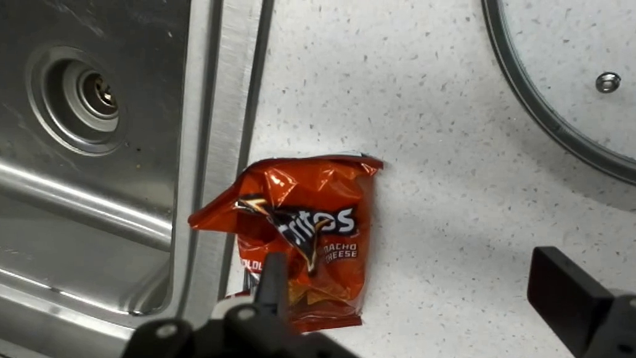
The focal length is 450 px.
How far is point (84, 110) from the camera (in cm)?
50.6
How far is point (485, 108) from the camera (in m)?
0.26
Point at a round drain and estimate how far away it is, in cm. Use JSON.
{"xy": [77, 109], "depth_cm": 50.7}
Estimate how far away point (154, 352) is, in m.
0.10
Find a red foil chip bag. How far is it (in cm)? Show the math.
Pixel: (294, 207)
Edge pixels: (190, 224), (368, 248)
Size in the image = √((368 − 190)² + (248 − 224)²) = 180 px
Real size ≈ 11.4 cm
Distance from the camera = focal length × real size / size in the image = 450 × 11.4 / 180 = 28.5 cm
